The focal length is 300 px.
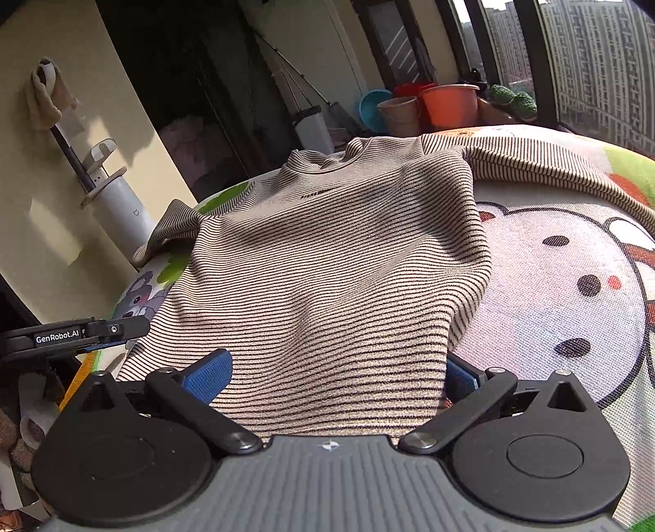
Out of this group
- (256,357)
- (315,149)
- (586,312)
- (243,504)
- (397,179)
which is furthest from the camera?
(315,149)

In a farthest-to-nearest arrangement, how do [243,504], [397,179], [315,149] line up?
[315,149], [397,179], [243,504]

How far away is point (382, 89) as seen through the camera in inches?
80.88

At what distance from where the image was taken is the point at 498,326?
15.2 cm

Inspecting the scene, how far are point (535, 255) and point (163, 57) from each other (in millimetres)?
2003

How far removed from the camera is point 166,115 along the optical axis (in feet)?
5.314

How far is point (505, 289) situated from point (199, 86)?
1891 mm

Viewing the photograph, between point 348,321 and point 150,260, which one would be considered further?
point 150,260

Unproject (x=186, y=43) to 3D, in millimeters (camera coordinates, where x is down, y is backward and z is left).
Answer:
(-1317, -1166, 811)

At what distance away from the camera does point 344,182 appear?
13.28 inches

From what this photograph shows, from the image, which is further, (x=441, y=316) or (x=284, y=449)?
(x=441, y=316)

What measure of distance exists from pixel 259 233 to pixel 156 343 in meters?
0.149

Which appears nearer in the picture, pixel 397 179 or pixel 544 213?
pixel 544 213

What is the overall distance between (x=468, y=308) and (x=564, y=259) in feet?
0.294

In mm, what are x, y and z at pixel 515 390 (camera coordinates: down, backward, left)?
(35, -79, -58)

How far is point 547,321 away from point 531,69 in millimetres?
1274

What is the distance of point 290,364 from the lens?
16.9 cm

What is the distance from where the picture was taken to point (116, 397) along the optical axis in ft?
0.212

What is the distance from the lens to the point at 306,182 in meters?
0.368

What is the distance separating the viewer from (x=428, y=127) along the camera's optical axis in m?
1.790

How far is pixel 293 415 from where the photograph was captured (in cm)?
13.5

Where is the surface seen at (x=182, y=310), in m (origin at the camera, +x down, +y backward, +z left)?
(0.028, -0.259, 0.139)

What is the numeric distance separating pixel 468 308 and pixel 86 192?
3.015 feet
